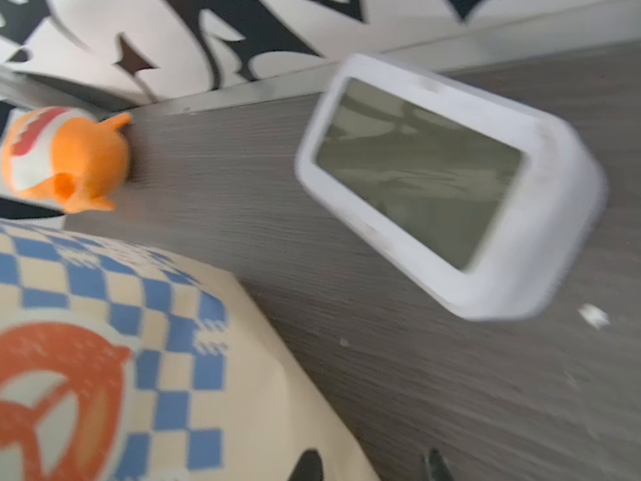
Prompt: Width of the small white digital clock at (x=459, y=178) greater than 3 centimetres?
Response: Yes.

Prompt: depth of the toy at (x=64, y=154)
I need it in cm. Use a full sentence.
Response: Looking through the camera, the toy at (x=64, y=154) is about 49.3 centimetres away.

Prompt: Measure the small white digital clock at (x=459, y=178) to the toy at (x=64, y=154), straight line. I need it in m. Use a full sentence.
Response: The small white digital clock at (x=459, y=178) and the toy at (x=64, y=154) sit about 0.501 metres from each other.

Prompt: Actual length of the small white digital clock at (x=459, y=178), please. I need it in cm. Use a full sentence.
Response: The longest visible dimension of the small white digital clock at (x=459, y=178) is 14.3 centimetres.

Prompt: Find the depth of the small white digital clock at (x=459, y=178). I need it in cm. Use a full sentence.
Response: The small white digital clock at (x=459, y=178) is at a depth of 16.8 centimetres.

